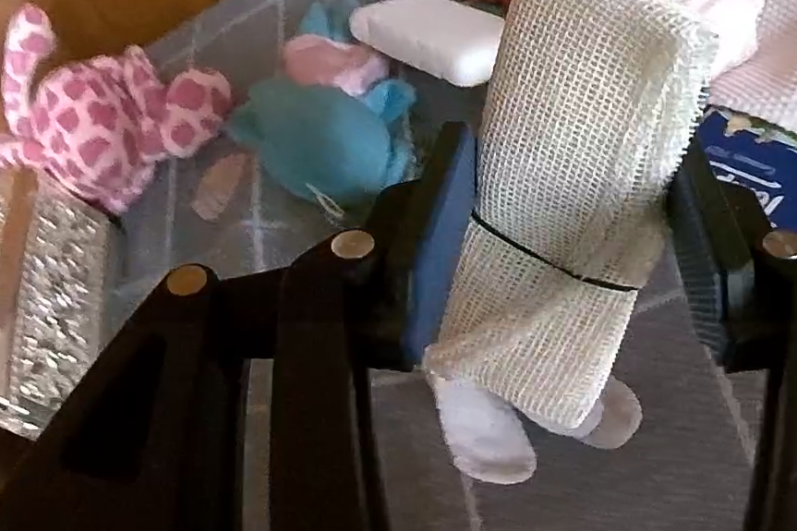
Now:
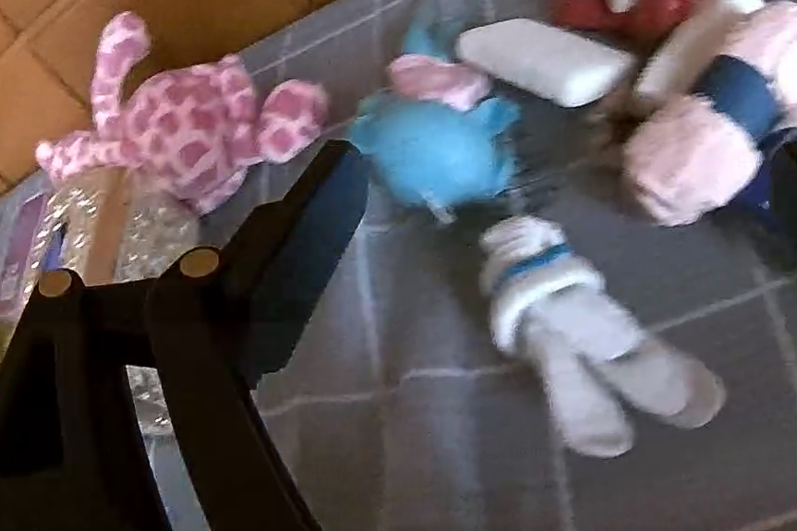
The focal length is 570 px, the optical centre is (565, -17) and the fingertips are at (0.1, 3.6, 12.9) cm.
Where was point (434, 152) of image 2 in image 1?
[320, 142]
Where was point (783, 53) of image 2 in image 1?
[698, 20]
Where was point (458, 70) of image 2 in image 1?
[354, 51]
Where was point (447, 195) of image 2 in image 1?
[335, 187]
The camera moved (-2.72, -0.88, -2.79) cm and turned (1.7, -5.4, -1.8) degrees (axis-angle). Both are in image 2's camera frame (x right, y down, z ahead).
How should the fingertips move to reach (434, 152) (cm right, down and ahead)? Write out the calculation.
Same point in image 1: (320, 142)
Lens distortion: too large to triangulate
Depth by eye ≈ 27.7 cm
Right of the camera ≈ -6.7 cm
Down from the camera ≈ 8.7 cm
Offset = (right, down, depth) − fingertips = (-6.7, 8.7, 27.7) − (0.1, 3.6, 12.9) = (-6.8, 5.1, 14.8) cm
Between the fingers? no
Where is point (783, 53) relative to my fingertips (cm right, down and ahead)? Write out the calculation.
Same point in image 1: (698, 20)
Lens distortion: too large to triangulate
Depth by eye ≈ 25.4 cm
Right of the camera ≈ 10.3 cm
Down from the camera ≈ 3.3 cm
Offset = (right, down, depth) − fingertips = (10.3, 3.3, 25.4) − (0.1, 3.6, 12.9) = (10.2, -0.3, 12.5) cm
Between the fingers? no
